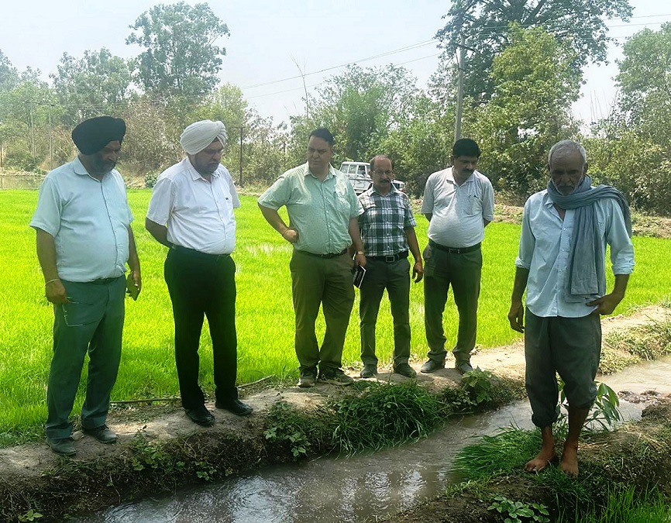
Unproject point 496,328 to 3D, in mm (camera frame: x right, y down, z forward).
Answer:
(1753, 727, 6984)

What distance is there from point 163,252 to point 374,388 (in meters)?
7.72

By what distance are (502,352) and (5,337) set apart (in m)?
4.64

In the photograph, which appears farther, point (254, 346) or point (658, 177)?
point (658, 177)

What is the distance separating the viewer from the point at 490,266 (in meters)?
10.8

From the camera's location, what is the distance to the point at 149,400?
4473 mm

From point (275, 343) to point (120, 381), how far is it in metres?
1.54

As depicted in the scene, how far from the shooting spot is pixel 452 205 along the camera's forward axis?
5176 mm

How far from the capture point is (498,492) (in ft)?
10.6

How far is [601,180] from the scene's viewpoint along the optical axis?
2083cm

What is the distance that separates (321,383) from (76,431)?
1.79 m

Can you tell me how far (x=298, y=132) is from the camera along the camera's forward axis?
3481 cm

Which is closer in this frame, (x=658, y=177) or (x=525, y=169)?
(x=658, y=177)

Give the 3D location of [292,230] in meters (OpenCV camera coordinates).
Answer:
(-0.31, -0.22, 4.62)

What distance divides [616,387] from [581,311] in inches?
116

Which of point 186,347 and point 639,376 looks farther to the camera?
point 639,376

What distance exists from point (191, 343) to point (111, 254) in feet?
2.60

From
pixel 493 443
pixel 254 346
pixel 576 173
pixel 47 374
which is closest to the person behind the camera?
pixel 576 173

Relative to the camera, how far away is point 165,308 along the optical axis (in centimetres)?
726

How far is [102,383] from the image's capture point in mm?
3838

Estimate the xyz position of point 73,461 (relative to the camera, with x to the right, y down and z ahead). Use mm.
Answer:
(-1444, 1100, 3525)

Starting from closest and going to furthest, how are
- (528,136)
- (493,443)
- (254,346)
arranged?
(493,443) → (254,346) → (528,136)

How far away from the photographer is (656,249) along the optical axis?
1357 centimetres
